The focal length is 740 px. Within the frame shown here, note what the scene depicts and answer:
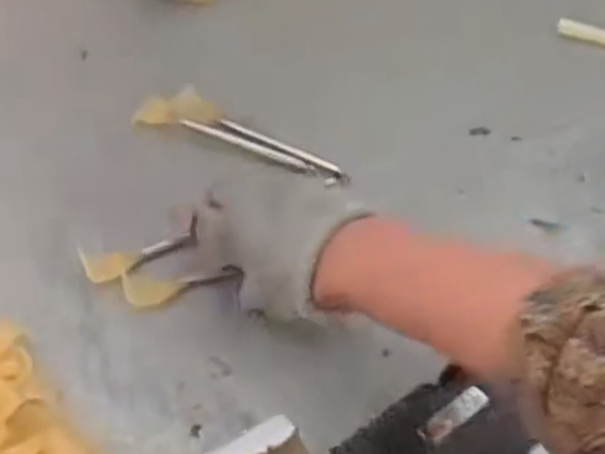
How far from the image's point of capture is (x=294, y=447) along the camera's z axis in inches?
14.86

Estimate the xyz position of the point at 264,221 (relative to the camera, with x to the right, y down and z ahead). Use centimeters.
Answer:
(-2.2, -0.3, 42.1)

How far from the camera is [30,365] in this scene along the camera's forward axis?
0.447 metres

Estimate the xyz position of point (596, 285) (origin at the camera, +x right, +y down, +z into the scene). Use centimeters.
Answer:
(11.7, 2.3, 31.0)

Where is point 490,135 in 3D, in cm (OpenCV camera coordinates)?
(14.8, -7.3, 60.4)

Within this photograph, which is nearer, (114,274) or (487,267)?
(487,267)

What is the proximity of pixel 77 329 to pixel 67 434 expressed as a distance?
75 millimetres

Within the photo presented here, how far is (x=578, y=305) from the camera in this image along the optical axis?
0.304 metres

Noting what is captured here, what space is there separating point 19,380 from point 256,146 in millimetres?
246

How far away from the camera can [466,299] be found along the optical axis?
1.167ft

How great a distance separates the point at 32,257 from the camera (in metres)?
0.533

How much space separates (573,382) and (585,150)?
33.9 centimetres

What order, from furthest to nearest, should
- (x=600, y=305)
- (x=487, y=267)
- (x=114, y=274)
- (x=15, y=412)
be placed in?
(x=114, y=274) > (x=15, y=412) > (x=487, y=267) > (x=600, y=305)

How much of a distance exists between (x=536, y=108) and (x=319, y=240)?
0.344 meters

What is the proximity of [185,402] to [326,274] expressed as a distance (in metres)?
0.131

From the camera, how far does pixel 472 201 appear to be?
549mm

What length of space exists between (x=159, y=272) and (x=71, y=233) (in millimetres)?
100

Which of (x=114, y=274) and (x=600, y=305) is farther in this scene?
(x=114, y=274)

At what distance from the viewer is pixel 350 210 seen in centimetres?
41.6

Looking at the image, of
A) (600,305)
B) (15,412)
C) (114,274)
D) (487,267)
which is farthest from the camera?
(114,274)

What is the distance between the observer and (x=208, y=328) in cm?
47.9

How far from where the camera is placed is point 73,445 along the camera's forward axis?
415mm
